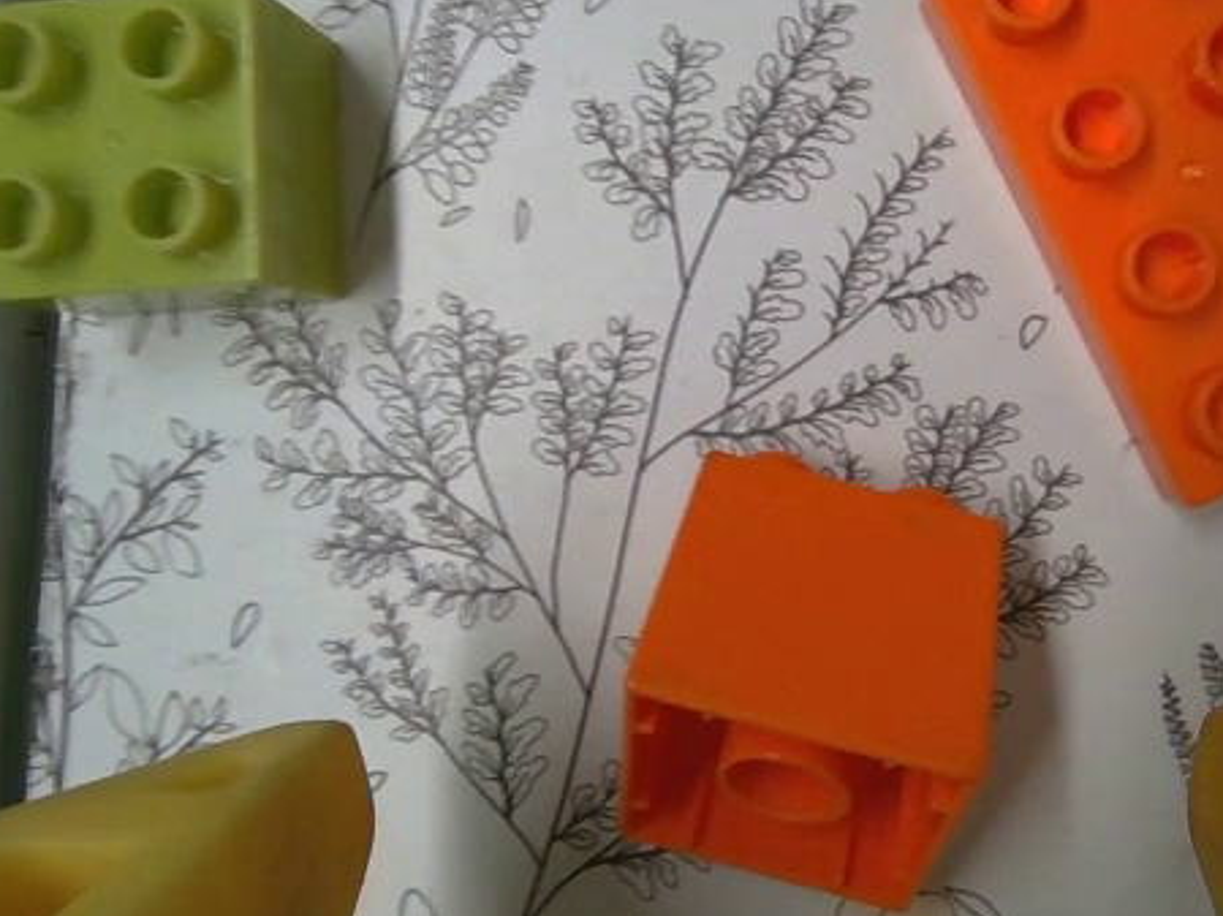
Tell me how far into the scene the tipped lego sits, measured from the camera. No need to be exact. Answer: 95 mm.
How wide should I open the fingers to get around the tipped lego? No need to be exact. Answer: 32 mm.
